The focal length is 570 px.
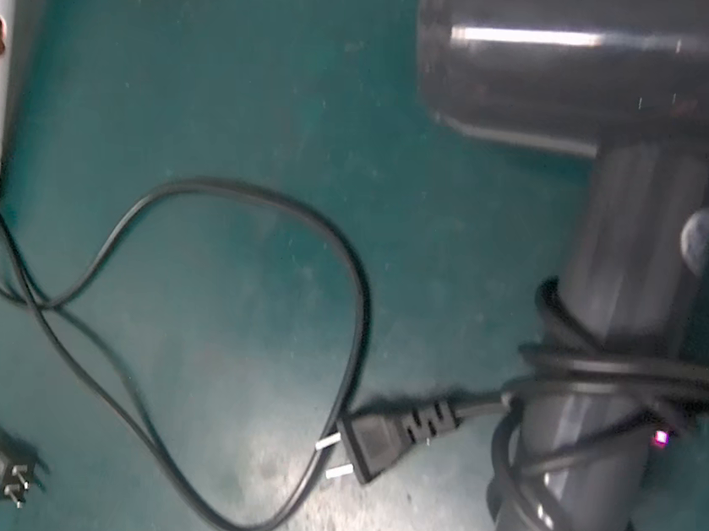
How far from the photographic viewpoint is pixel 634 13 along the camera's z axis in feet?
0.507

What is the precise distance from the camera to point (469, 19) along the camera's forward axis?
0.166 metres

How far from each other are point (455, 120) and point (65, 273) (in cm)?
26.3

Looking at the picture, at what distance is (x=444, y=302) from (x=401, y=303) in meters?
0.018

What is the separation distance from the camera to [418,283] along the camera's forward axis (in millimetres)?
239

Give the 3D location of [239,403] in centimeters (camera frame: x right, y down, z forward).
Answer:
(-5.7, 6.3, 27.2)

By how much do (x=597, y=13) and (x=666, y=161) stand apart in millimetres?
40

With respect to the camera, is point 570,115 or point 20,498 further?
point 20,498

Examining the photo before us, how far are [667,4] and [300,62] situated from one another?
0.515 feet

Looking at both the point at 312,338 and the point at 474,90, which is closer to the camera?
the point at 474,90

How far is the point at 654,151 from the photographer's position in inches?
6.52

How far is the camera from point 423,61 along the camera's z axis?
7.00 inches

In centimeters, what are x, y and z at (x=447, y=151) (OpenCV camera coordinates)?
(3.4, -4.2, 23.7)

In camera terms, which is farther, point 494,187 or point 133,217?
point 133,217

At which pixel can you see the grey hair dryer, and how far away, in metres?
(697, 2), 0.149 metres

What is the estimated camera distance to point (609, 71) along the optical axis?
0.160m

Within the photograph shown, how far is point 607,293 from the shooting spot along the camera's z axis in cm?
17.0

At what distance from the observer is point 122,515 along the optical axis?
11.90 inches
